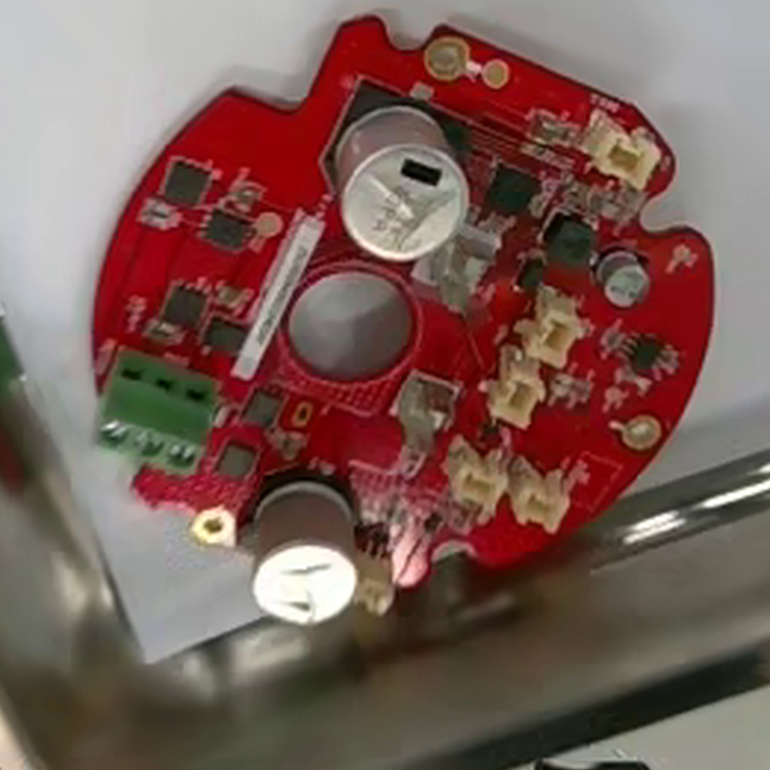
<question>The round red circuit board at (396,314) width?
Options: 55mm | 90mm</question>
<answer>90mm</answer>
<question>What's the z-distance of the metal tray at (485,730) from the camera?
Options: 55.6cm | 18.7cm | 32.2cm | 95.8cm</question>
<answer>18.7cm</answer>
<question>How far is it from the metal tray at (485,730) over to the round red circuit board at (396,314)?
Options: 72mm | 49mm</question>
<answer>72mm</answer>
